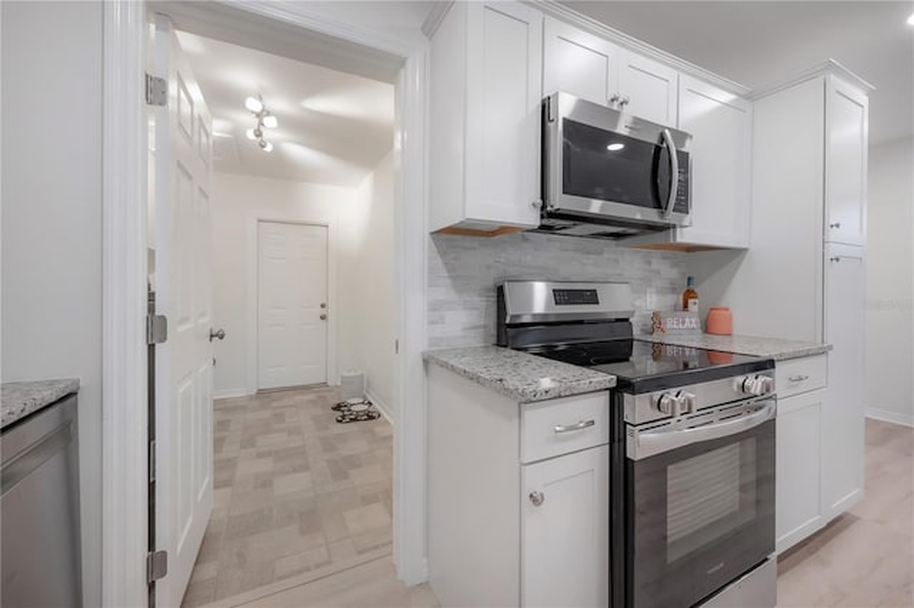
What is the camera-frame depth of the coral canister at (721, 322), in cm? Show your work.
Edge pixels: (719, 305), (719, 335)
True size across the view ~ 16.3 cm
Apparent size = 335 - 305 = 30 px
Focal length ~ 380 px
Distance from the camera = focal length * true size / apparent size = 380 * 16.3 / 30 = 206.5 cm
